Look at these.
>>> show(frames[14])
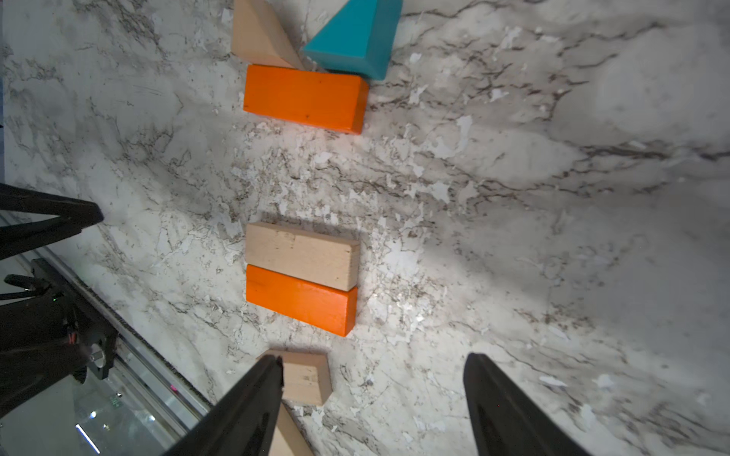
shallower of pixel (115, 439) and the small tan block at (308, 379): small tan block at (308, 379)
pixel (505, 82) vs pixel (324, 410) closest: pixel (505, 82)
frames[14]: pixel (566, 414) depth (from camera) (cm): 14
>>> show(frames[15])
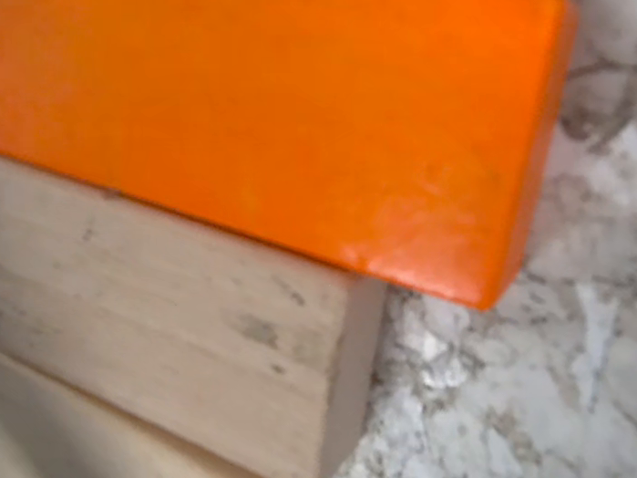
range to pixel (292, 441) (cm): 7
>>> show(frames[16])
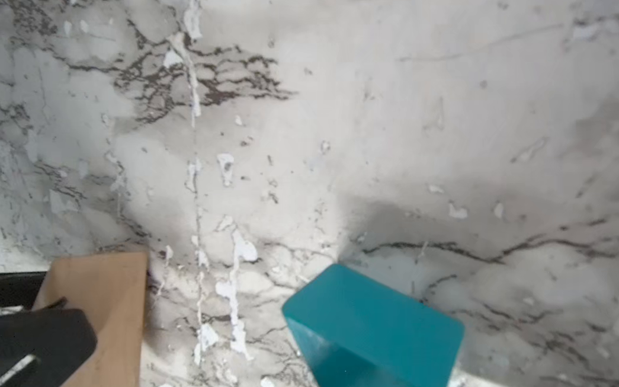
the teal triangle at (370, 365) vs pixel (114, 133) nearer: teal triangle at (370, 365)
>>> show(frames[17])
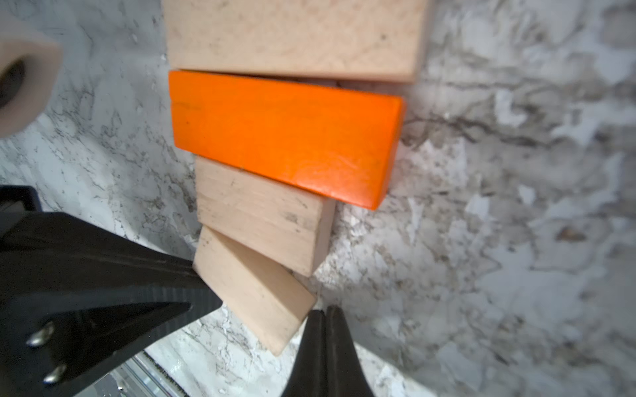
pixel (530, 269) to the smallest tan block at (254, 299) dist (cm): 9
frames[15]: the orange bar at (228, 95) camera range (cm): 7
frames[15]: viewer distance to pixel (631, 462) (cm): 7
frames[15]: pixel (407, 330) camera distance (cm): 8
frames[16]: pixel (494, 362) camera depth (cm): 10
